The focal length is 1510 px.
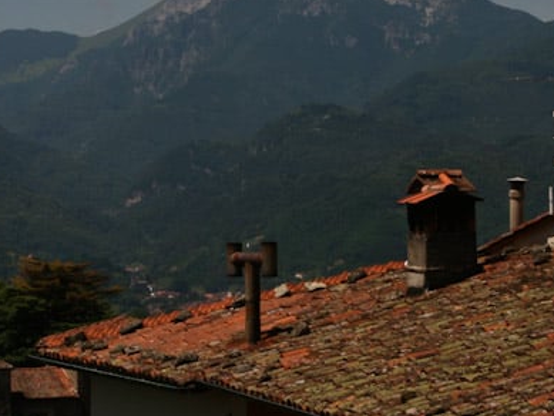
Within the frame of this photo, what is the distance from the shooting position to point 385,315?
1467 centimetres

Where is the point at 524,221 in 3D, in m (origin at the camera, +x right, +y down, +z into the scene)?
(3.15, 0.17, 19.10)

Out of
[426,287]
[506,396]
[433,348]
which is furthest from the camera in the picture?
[426,287]

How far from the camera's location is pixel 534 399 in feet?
34.6

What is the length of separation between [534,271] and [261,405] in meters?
3.11

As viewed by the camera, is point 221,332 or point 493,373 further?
point 221,332

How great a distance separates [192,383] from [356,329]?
164 cm

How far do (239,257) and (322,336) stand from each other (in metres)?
1.94

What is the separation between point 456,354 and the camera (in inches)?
489

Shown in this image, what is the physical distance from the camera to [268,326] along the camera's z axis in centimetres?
1549

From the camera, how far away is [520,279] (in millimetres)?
14661

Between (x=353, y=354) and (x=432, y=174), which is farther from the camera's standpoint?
(x=432, y=174)

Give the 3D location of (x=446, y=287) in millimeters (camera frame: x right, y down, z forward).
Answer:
(1735, 809, 15379)

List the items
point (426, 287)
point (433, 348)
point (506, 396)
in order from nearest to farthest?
point (506, 396), point (433, 348), point (426, 287)

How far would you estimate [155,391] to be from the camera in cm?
1586

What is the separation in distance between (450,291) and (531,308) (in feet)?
6.15

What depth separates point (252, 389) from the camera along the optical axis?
12906mm

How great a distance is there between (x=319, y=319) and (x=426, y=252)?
129cm

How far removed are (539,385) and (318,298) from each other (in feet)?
19.5

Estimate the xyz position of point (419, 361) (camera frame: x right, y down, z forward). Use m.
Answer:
(1.19, 1.27, 12.49)

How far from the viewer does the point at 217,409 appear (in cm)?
1470

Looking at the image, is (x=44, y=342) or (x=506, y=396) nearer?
(x=506, y=396)

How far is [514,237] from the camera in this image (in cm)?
1767
